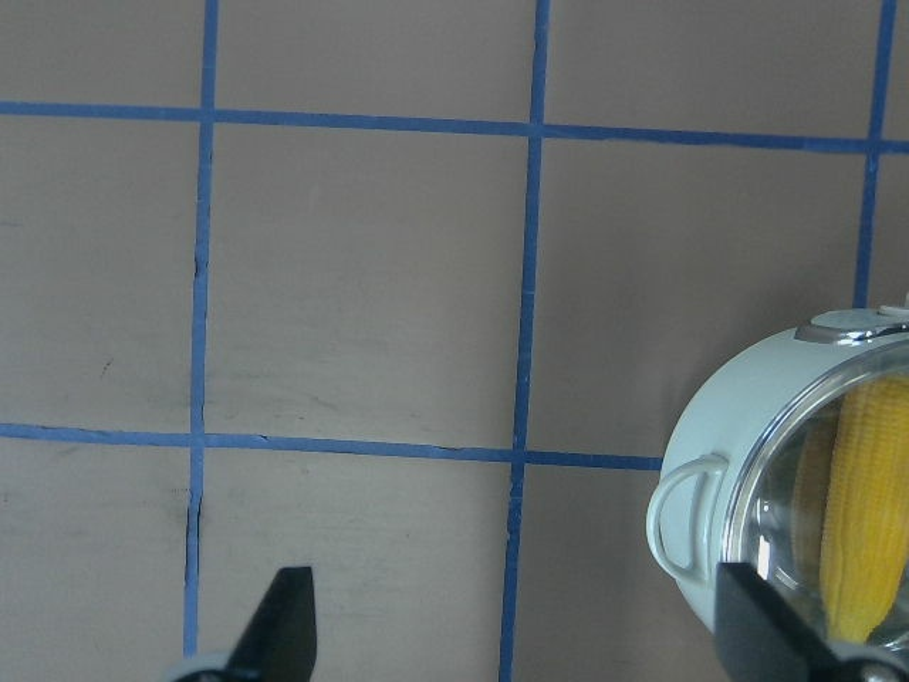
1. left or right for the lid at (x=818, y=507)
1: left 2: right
2
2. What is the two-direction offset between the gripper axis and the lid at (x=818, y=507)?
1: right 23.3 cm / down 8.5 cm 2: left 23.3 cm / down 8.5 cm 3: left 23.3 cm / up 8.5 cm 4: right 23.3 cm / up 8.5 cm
1
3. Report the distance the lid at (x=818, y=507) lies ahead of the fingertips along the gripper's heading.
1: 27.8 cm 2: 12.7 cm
1
